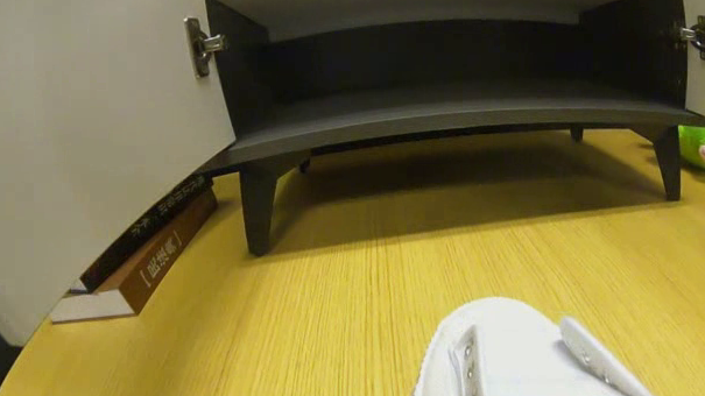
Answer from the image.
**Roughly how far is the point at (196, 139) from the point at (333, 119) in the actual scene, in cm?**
~12.8 centimetres.

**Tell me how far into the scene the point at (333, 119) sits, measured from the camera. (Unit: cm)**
~33.9 centimetres.

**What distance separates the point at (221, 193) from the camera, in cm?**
~60.3 centimetres.

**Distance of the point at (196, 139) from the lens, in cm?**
~26.4 centimetres.

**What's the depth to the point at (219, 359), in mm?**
~243 millimetres.

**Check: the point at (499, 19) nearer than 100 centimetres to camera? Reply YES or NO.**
YES.

